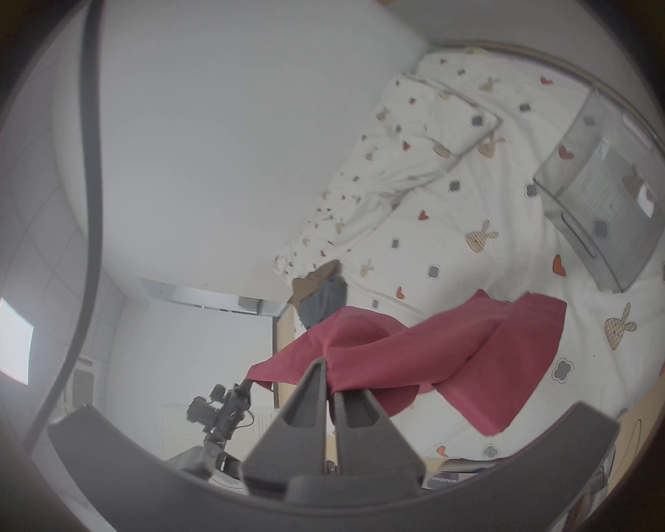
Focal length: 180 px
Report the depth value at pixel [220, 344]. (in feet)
About 8.9 feet.

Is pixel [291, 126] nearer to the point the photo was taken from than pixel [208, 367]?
Yes.

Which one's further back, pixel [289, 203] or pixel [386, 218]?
Pixel [289, 203].

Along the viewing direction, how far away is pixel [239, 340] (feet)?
About 9.6 feet.

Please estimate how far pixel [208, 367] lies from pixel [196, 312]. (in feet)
About 3.4 feet.

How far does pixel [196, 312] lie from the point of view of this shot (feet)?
About 9.2 feet.

